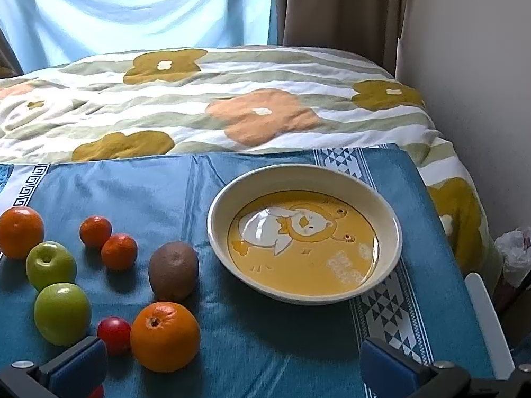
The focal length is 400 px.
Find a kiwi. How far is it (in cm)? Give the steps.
Location: (173, 271)
Edge pixels: (148, 271), (198, 271)
Span in the image = 198 − 148 = 50 px
Real span ≈ 4.8 cm
Depth = focal length × real span ÷ span in the image = 400 × 4.8 ÷ 50 = 38.4 cm
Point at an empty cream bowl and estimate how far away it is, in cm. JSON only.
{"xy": [305, 234], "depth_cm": 42.8}
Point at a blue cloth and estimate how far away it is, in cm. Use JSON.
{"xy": [278, 377], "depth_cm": 31.9}
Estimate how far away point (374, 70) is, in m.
1.229
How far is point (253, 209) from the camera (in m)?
0.455
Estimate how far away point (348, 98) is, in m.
1.063
